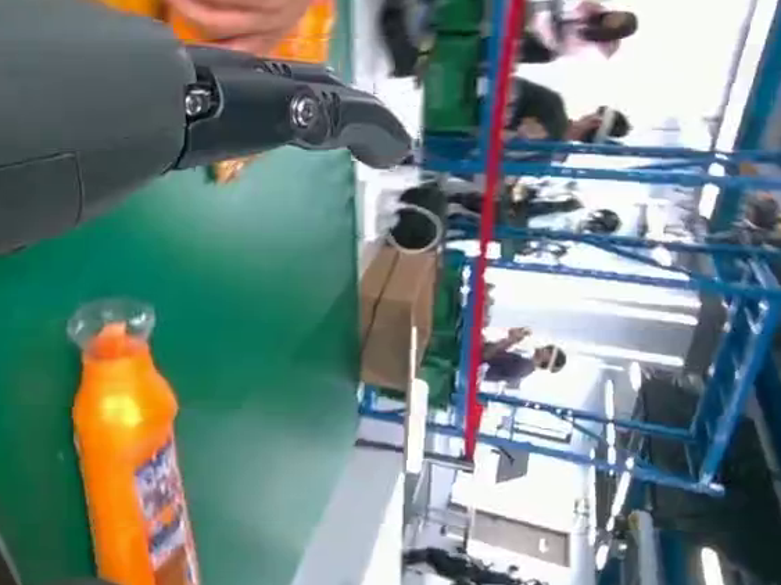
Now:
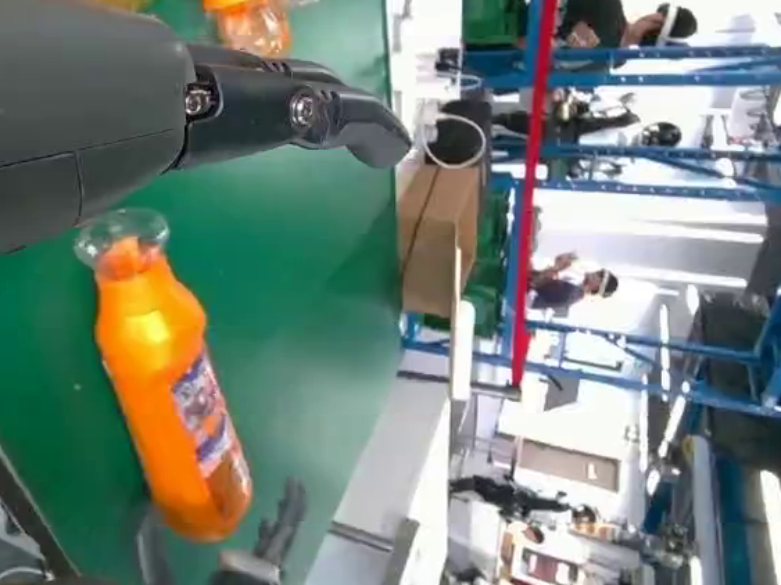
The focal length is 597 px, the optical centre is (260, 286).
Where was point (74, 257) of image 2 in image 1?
[68, 335]
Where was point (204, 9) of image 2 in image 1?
hidden
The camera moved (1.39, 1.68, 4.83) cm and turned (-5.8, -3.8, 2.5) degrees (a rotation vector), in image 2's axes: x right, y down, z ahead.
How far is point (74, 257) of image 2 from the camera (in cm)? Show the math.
Same point in image 1: (68, 335)
Lens distortion: small
With the camera's turn undone = (68, 335) rotated by (5.8, 3.8, -2.5) degrees = (112, 281)
Parallax in x = 112 - 74 = 38 px
Pixels from centre = 112 - 260 = -148 px
Depth = (focal length * move right - pixels from centre * move ahead) / parallax = (597 * 1.39 - (-148) * 4.83) / 38 = (829.83 - (-714.84)) / 38 = 1544.67 / 38 = 40.6 cm
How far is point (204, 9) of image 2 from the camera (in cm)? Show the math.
Same point in image 1: hidden, so can't triangulate
Estimated depth ≈ 47.2 cm
